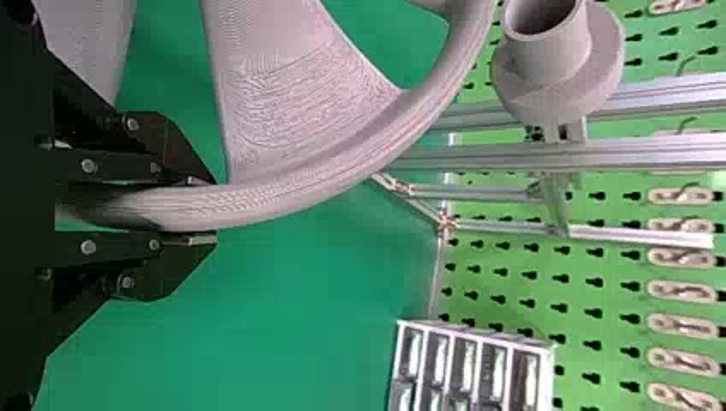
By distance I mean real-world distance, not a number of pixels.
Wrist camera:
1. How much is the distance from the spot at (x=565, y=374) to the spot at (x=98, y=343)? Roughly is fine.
about 65 centimeters
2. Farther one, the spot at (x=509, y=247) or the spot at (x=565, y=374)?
the spot at (x=509, y=247)
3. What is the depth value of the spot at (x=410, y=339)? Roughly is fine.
about 60 centimeters
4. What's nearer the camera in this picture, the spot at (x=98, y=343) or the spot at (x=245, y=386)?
the spot at (x=98, y=343)
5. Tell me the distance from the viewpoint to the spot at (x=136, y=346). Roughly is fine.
about 26 centimeters
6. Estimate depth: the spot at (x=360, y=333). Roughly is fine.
about 52 centimeters
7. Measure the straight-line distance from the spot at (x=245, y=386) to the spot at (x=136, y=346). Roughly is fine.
about 12 centimeters
